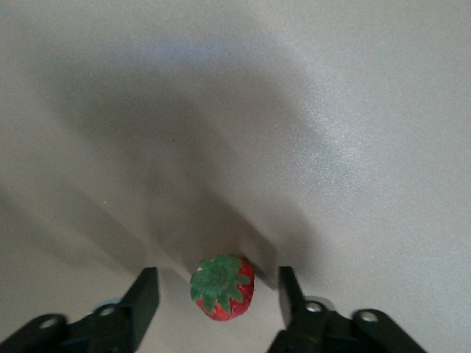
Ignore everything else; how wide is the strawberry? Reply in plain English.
It's about 3.0 cm across.
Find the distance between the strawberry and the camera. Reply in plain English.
It's about 13.3 cm away.
